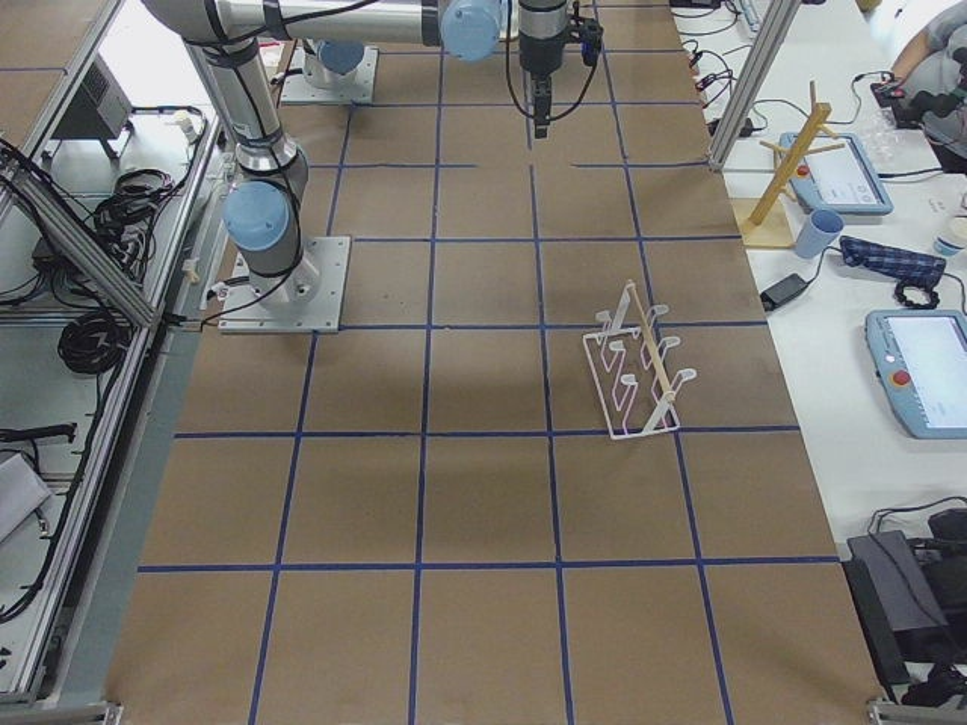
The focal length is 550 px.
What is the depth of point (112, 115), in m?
2.23
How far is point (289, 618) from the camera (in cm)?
90.7
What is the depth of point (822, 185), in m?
1.44
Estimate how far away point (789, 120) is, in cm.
161.2
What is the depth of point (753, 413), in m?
1.08
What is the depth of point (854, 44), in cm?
180.0
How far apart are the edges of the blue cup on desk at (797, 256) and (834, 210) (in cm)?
13.1
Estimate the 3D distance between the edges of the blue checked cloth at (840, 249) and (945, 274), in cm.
24.2
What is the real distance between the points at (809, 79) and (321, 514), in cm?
189.3
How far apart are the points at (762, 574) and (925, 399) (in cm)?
56.4
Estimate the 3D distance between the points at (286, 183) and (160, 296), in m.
1.25
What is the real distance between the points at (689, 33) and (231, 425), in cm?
183.4
